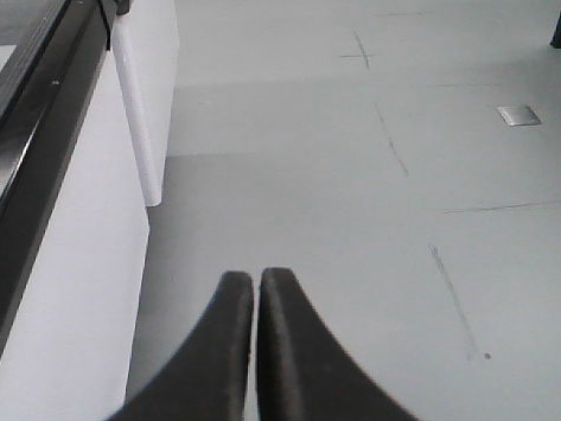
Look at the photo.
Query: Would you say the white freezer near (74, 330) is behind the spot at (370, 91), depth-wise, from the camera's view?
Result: No
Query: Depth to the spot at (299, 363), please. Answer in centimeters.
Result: 8.5 cm, roughly.
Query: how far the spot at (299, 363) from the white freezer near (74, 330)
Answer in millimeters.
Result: 610 mm or so.
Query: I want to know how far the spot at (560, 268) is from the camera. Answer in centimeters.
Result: The camera is 147.8 cm from the spot at (560, 268).
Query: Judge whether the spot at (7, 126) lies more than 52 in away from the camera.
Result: No
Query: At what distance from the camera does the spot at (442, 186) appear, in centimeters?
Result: About 171.7 cm from the camera.
